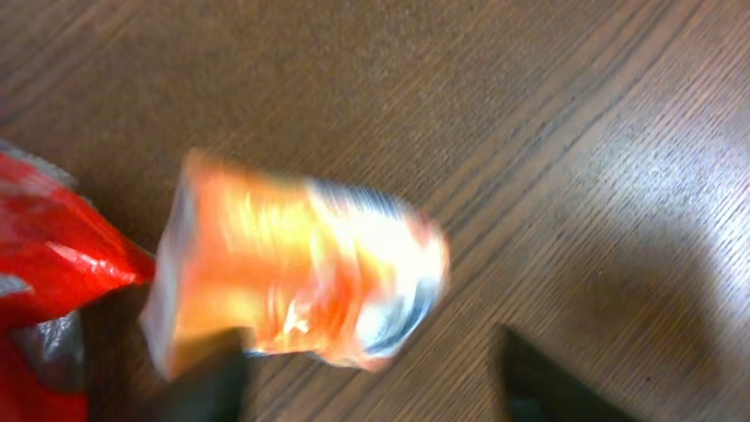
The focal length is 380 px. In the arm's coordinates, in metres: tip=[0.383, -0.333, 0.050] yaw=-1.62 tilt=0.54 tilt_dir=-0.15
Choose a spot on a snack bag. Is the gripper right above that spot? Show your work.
Snack bag: pixel (302, 261)
Going straight down, the gripper lands at: (365, 309)
Error right in the image ≈ -0.020 m
Error up in the image ≈ 0.020 m
Image right, in the arm's axes = (cos(yaw), sin(yaw)) = (cos(-1.62), sin(-1.62)) = (-0.049, -0.999)
Image up, in the arm's axes = (-sin(yaw), cos(yaw)) = (0.999, -0.049)
Move = error right * image right + error up * image up = -0.020 * (-0.049, -0.999) + 0.020 * (0.999, -0.049) = (0.021, 0.019) m
Goal = tip + move = (0.383, -0.333) + (0.021, 0.019) = (0.404, -0.314) m
Distance to move = sqrt(0.021^2 + 0.019^2) = 0.028 m
Lined up (within 0.02 m)? 0.028 >= 0.02, so no
